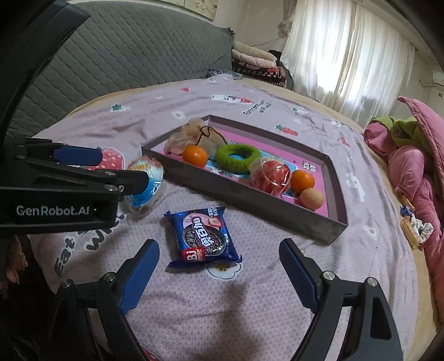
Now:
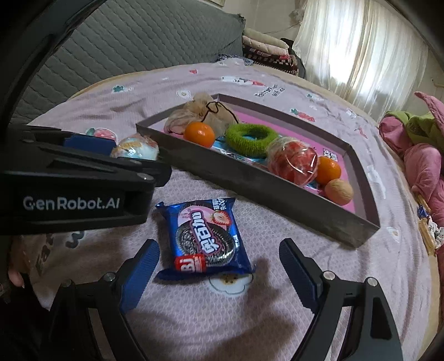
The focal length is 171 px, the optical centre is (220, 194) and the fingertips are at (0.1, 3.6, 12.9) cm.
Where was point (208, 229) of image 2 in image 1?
[206, 230]
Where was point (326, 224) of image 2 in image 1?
[300, 225]
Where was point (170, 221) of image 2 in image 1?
[177, 225]
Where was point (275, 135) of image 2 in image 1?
[258, 153]
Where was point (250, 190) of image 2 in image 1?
[237, 201]
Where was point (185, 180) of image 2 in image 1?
[185, 193]
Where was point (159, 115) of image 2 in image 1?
[160, 138]
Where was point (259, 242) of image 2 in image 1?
[245, 240]
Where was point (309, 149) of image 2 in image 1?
[284, 166]
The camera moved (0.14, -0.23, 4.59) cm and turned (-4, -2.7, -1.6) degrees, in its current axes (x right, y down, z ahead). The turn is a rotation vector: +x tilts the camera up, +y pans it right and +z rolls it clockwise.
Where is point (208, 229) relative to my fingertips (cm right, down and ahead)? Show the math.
Match in image 1: (206, 230)
Lens distortion: small
With the camera's turn undone = (206, 230) rotated by (4, 2.7, 1.6) degrees = (213, 217)
Parallax in y = 217 − 229 = -12 px
Pixels from centre = 217 − 194 = 23 px
Depth = (focal length × move down − pixels from centre × move ahead) ÷ parallax = (171 × (-0.23) − 23 × 4.59) ÷ (-12) = (-39.33 − 105.57) ÷ (-12) = -144.9 ÷ (-12) = 12.1 cm
Right of the camera = (x − centre x) × depth ÷ focal length = (208 − 220) × 12.1 ÷ 171 = -0.8 cm
Down from the camera = (y − centre y) × depth ÷ focal length = (229 − 194) × 12.1 ÷ 171 = 2.5 cm
Offset = (right, down, depth) − fingertips = (-0.8, 2.5, 12.1) − (0.1, 3.6, 12.9) = (-0.9, -1.1, -0.8) cm
Would closing now pinch that exact spot? maybe
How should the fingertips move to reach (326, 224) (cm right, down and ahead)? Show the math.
Match in image 1: (300, 225)
Lens distortion: too large to triangulate
Depth by eye ≈ 14.2 cm
Right of the camera ≈ 10.3 cm
Down from the camera ≈ 2.9 cm
Offset = (right, down, depth) − fingertips = (10.3, 2.9, 14.2) − (0.1, 3.6, 12.9) = (10.2, -0.7, 1.3) cm
Would closing now pinch that exact spot? no
